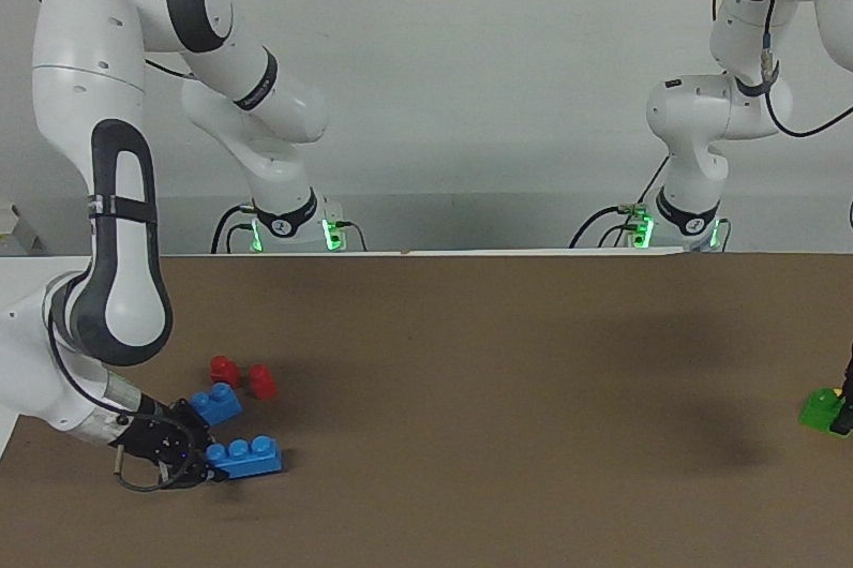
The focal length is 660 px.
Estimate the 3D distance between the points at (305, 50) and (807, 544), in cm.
147.7
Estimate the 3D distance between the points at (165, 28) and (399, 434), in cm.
60.5
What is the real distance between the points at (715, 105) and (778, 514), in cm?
68.0
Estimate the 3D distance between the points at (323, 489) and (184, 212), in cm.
132.7
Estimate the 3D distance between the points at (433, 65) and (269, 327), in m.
0.848
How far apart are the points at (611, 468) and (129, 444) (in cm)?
65.4
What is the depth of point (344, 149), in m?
1.767
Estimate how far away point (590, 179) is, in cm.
188.3
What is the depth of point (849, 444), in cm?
101.3
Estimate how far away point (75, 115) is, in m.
0.687
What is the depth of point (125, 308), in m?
0.687
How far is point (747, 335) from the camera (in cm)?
113.7
